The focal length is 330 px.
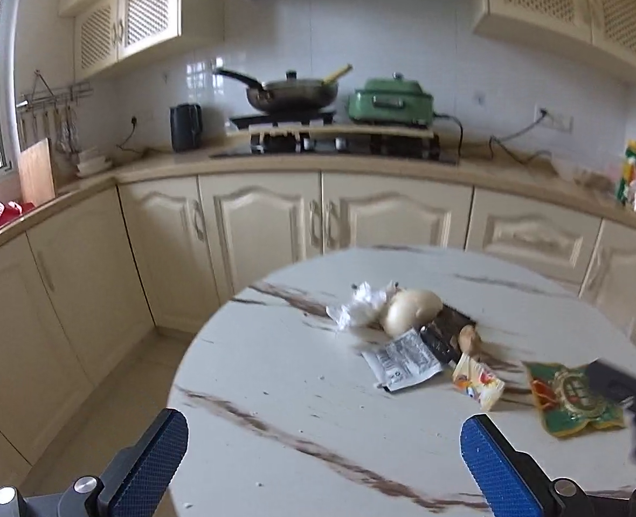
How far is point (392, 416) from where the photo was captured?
9.59 inches

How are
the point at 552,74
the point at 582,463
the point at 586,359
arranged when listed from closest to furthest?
the point at 582,463, the point at 586,359, the point at 552,74

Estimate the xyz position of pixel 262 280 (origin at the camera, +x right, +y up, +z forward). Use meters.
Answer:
(-0.073, -0.029, 0.456)

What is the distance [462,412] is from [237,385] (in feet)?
0.64

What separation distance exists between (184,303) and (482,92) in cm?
147.5

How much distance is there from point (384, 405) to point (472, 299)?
212mm

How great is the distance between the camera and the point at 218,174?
1.02 meters

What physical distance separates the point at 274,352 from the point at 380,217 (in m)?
0.69

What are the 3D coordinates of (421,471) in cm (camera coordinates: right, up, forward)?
(7.2, -14.5, 19.7)

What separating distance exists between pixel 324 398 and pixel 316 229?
30.52 inches

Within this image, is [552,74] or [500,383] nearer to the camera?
[500,383]

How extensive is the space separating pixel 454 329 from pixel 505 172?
76.1 cm

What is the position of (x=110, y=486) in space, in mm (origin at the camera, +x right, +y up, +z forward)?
(-53, -53, 60)

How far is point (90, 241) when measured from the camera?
104.0 cm

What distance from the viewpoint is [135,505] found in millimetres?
62

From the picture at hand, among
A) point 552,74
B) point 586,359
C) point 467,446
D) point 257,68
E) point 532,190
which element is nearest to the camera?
point 467,446

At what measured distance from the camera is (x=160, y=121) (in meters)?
1.57

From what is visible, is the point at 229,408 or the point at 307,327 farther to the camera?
the point at 307,327

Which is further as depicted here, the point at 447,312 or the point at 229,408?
the point at 447,312

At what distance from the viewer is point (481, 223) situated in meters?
0.87

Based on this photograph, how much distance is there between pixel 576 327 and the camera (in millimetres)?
337

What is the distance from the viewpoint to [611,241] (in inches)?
29.22

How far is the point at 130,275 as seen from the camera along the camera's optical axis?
4.125 feet
